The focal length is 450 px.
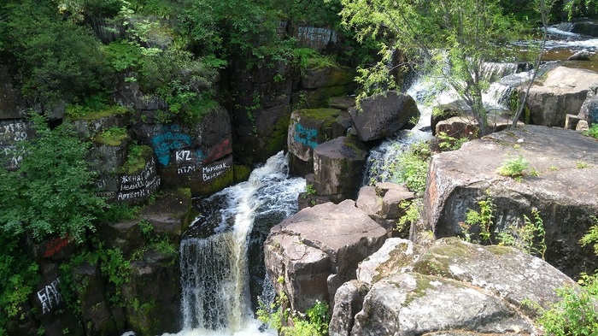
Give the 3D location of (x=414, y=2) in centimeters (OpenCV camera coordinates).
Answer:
(226, -322, 883)

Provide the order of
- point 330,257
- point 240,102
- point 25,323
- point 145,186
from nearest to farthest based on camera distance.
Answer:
1. point 330,257
2. point 25,323
3. point 145,186
4. point 240,102

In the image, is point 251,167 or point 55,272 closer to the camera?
point 55,272

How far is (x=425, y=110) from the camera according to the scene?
1264cm

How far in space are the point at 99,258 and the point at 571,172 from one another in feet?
29.7

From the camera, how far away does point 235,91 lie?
13.9 meters

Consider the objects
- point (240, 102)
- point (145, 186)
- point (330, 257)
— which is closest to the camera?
point (330, 257)

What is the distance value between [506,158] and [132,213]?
799cm

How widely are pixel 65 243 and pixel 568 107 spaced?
10897 millimetres

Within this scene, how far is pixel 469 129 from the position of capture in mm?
9258

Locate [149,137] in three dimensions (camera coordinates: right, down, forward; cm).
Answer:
(-380, -78, 1144)

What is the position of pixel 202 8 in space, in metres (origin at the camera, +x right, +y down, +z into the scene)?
(-2.77, -4.58, 13.03)

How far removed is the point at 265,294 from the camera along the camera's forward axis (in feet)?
32.1

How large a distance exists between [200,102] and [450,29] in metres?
6.57

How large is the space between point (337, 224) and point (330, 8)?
10080mm

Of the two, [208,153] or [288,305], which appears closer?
[288,305]

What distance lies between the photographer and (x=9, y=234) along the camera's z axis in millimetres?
9047

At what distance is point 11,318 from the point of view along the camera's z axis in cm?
891

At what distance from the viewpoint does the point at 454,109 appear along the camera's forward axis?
10109 millimetres

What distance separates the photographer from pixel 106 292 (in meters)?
9.99

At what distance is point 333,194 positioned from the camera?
1113cm

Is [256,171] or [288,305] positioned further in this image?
[256,171]

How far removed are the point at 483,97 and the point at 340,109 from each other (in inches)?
163
